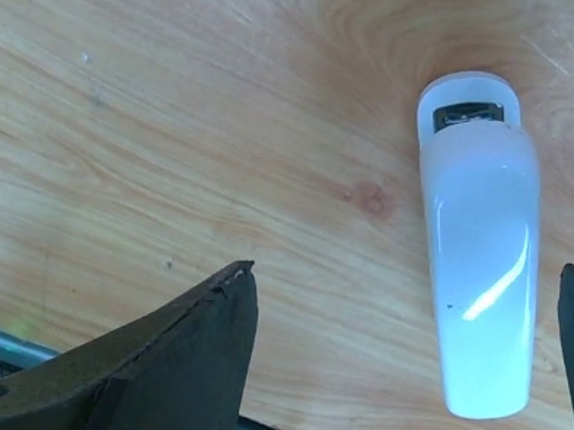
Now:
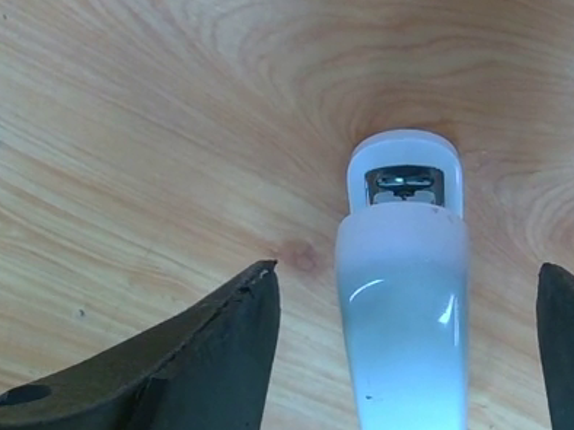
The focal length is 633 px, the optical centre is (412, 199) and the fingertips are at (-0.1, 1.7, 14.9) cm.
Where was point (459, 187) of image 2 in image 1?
[517, 121]
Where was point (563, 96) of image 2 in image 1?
out of view
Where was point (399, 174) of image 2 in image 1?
[463, 111]
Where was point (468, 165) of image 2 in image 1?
[524, 102]
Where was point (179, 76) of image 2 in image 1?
[265, 33]
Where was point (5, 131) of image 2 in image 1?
[107, 93]
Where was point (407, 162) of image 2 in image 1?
[470, 100]
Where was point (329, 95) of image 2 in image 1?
[398, 44]
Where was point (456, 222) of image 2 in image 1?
[526, 137]
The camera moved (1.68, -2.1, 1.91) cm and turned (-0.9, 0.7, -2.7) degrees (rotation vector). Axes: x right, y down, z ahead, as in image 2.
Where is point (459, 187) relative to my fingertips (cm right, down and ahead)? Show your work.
Match in image 1: (517, 121)
Lens distortion: small
With the camera's turn undone = (517, 121) rotated by (0.9, -0.7, 2.7) degrees = (513, 116)
Shift in y = 116 - 187 = -71 px
Pixels from centre = 116 - 199 = -83 px
Depth = (focal length × move down - pixels from centre × move ahead) / shift = (633 × (-2.1) - (-83) × 1.91) / (-71) = (-1329.3 - (-158.53)) / (-71) = -1170.77 / (-71) = 16.5 cm
Right of the camera = (x - centre x) × depth / focal length = (459 - 412) × 16.5 / 633 = 1.2 cm
Down from the camera = (y - centre y) × depth / focal length = (187 - 199) × 16.5 / 633 = -0.3 cm
Offset = (right, down, depth) - fingertips = (1.2, -0.3, 16.5) - (-0.1, 1.7, 14.9) = (1.3, -2.0, 1.6) cm
Between the fingers? no
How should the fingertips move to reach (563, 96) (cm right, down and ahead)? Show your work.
Match in image 1: out of view, so can't triangulate
Depth ≈ 15.9 cm
Right of the camera = (x - centre x) × depth / focal length = (563 - 412) × 15.9 / 633 = 3.8 cm
Down from the camera = (y - centre y) × depth / focal length = (96 - 199) × 15.9 / 633 = -2.6 cm
Offset = (right, down, depth) - fingertips = (3.8, -2.6, 15.9) - (-0.1, 1.7, 14.9) = (3.9, -4.3, 1.0) cm
Between the fingers? no
